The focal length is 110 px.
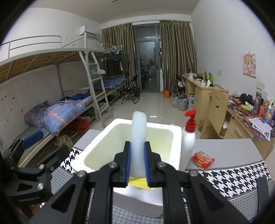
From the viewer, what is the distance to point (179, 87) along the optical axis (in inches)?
105.30

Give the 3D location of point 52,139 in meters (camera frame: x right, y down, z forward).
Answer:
(-1.365, 0.348, 1.256)

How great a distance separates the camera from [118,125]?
0.838ft

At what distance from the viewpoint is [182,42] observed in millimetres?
2541

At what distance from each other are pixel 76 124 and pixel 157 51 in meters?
3.261

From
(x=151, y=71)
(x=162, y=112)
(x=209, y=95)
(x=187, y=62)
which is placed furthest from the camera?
(x=151, y=71)

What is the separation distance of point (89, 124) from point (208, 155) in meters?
2.125

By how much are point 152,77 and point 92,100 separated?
243.7cm

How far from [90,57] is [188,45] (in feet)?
9.734

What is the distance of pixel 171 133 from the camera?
21.2 centimetres

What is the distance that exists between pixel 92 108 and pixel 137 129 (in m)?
2.323

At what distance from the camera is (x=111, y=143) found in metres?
0.237

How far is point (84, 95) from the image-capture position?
66.09 inches

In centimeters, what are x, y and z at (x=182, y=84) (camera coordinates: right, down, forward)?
(122.8, -92.1, 263.5)

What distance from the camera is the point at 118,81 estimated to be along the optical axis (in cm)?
310.5

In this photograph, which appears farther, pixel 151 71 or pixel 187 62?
pixel 151 71

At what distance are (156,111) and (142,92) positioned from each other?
1671mm

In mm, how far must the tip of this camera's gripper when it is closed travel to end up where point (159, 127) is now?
110

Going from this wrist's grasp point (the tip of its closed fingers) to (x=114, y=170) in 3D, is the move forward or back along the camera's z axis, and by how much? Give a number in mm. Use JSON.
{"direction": "back", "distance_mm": 58}

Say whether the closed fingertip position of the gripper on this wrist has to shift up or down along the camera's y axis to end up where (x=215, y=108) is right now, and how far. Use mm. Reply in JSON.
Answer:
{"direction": "up", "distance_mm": 131}

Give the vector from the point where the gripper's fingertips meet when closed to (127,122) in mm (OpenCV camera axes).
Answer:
(-25, -24, 126)

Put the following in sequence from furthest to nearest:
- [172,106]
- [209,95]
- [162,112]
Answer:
[172,106] → [162,112] → [209,95]

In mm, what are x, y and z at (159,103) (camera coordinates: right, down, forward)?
(588, -372, 2740)

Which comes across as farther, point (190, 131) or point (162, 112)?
point (162, 112)

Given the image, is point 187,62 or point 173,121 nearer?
point 173,121

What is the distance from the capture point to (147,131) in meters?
0.240

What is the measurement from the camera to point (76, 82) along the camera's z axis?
240.1 cm
